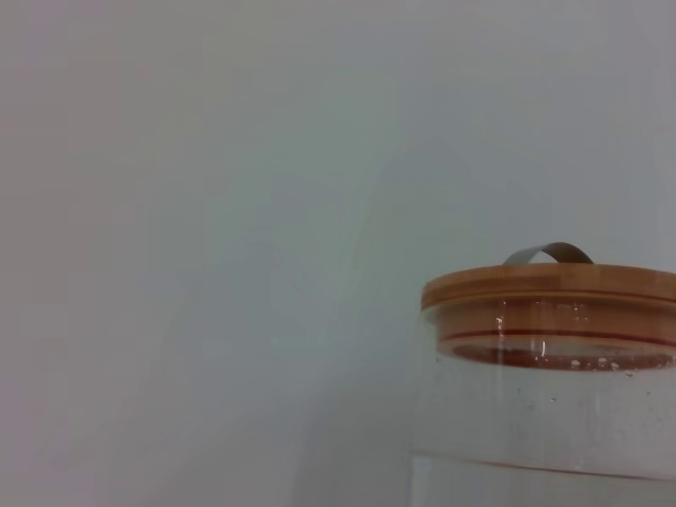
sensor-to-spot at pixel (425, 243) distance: 473 mm.
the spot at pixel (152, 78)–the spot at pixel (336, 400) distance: 270 mm.
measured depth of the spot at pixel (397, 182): 483 mm.
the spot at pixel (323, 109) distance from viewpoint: 491 mm.
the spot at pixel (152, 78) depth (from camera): 479 mm.
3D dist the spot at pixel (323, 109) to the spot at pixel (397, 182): 80 mm.
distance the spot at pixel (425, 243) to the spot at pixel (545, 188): 107 mm.
